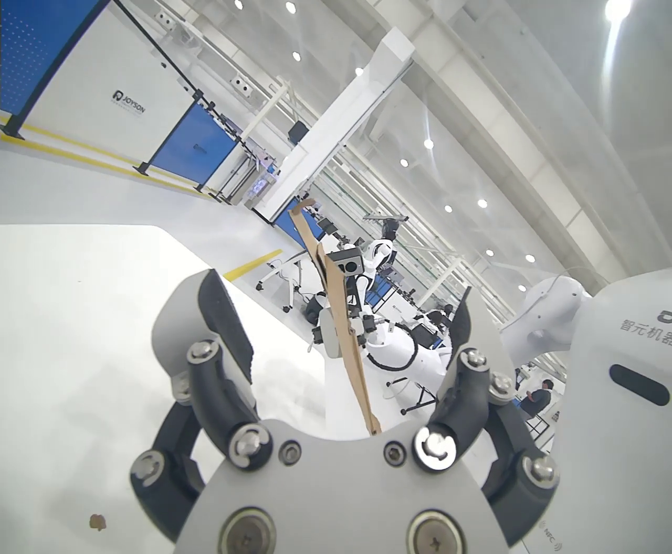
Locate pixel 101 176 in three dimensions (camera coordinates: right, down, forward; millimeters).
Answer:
(-2041, -852, 1984)

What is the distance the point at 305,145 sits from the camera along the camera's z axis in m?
4.719

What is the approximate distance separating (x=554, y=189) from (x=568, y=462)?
4973 mm

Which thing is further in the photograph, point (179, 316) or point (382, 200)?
point (382, 200)

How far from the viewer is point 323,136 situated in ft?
15.159

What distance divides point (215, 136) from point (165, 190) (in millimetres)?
1029

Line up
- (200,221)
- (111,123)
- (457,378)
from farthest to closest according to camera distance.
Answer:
1. (200,221)
2. (111,123)
3. (457,378)

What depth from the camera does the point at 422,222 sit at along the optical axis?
6.132 metres

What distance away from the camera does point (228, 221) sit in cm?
392.8

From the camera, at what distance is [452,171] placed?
4984 mm

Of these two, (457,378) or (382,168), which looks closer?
(457,378)

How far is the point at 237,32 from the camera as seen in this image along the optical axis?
4510 millimetres

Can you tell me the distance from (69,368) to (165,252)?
1.276ft

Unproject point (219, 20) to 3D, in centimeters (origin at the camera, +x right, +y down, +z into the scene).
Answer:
(-238.0, -490.9, 441.2)

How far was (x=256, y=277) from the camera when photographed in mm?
2859

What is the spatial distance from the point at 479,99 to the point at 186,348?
4797 millimetres

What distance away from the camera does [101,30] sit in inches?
58.31

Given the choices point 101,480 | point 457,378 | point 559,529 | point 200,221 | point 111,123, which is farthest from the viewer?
point 200,221

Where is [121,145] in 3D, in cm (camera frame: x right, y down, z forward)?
(-218.9, -129.6, 232.5)

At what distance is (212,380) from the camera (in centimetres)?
6.8

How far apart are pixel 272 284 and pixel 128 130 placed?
2065mm

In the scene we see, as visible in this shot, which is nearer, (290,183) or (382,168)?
(290,183)

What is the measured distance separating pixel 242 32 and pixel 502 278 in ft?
25.128
